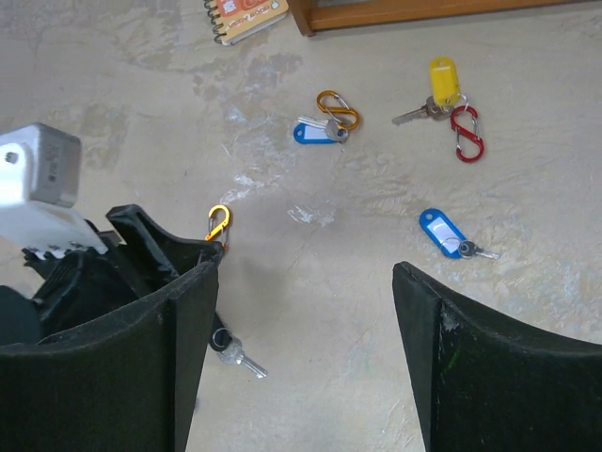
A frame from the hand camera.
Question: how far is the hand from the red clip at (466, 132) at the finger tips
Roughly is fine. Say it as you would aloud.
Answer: Twenty-four centimetres

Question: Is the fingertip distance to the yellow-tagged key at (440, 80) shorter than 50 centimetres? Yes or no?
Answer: Yes

